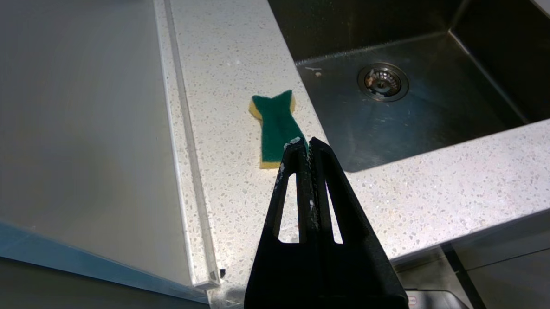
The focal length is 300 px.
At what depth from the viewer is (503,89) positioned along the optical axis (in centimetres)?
64.7

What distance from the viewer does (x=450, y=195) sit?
12.59 inches

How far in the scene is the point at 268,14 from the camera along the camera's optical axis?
48.0cm

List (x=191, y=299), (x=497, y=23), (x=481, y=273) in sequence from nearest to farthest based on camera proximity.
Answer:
(x=191, y=299) → (x=497, y=23) → (x=481, y=273)

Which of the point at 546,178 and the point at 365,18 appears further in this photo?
the point at 365,18

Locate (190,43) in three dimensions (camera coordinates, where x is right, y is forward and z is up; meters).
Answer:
(-0.124, 0.453, 0.163)

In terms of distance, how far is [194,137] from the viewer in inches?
14.56

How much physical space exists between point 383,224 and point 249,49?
301 millimetres

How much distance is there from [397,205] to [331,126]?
1.142 feet

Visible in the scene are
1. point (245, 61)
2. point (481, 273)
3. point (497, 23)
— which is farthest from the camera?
point (481, 273)

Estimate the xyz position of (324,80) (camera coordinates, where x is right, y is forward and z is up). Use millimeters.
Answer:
(114, 705, 170)

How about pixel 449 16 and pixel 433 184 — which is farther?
pixel 449 16

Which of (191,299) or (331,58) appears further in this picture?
(331,58)

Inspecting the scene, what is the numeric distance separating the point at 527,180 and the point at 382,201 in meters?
0.173

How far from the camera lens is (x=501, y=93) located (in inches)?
25.55

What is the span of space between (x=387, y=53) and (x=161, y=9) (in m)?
0.535

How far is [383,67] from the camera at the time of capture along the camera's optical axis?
0.719m

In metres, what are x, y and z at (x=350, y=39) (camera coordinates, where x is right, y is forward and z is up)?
(0.175, 0.710, 0.269)

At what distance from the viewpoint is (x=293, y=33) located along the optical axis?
655mm

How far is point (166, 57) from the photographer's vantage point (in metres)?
0.381

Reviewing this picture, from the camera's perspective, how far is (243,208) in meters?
0.324

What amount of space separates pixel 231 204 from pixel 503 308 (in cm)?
96.9

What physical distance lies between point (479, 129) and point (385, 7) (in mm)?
329
